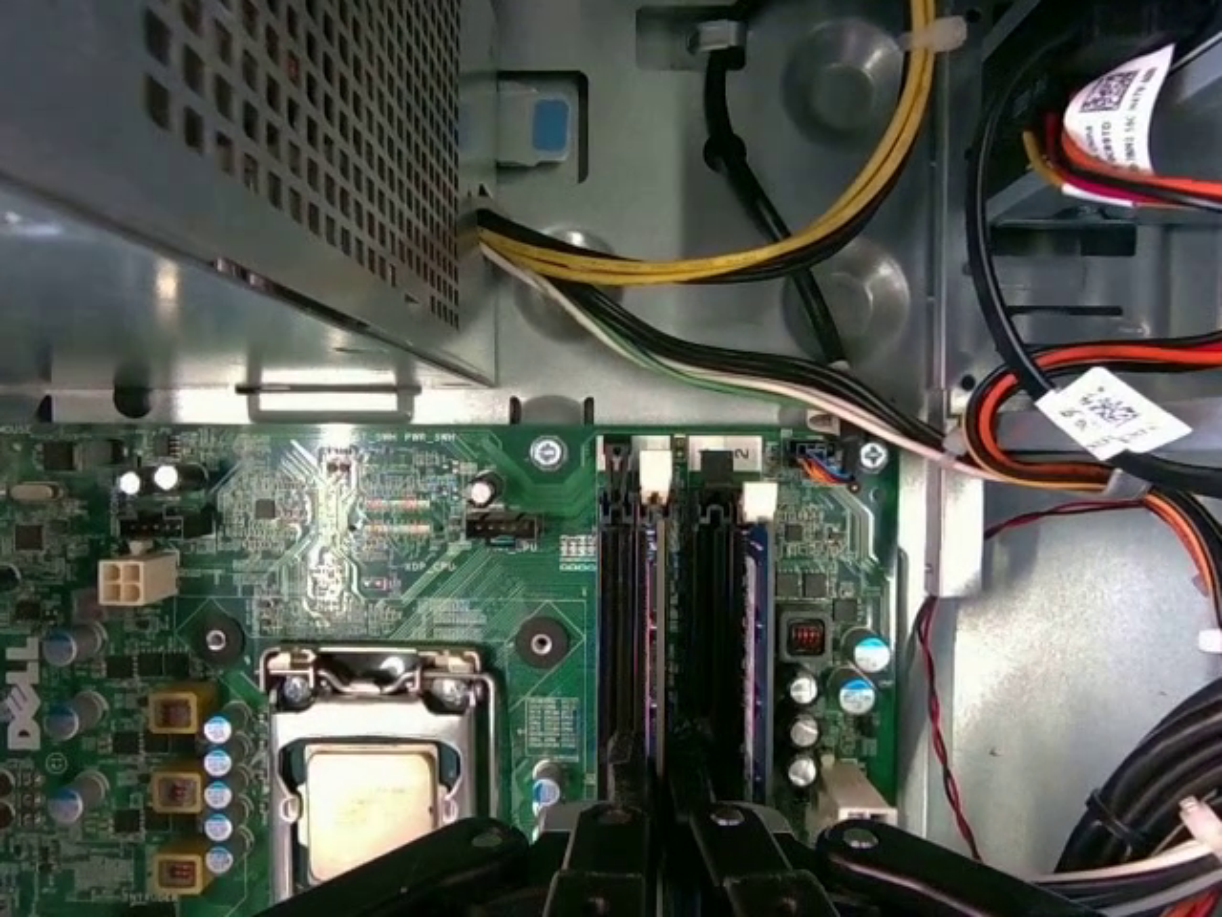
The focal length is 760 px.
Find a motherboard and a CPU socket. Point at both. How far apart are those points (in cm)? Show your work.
Motherboard: at (298, 648), depth ≈ 16.9 cm
CPU socket: at (384, 730), depth ≈ 16.7 cm
Gap across the image ≈ 2.7 cm
Depth gap = 16.9 - 16.7 = 0.2 cm
Total distance = √(gap across the image² + depth gap²) = √(2.7² + 0.2²) = 2.7 cm
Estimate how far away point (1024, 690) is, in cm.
18.4
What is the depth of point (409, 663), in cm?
16.9
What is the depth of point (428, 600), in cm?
17.1
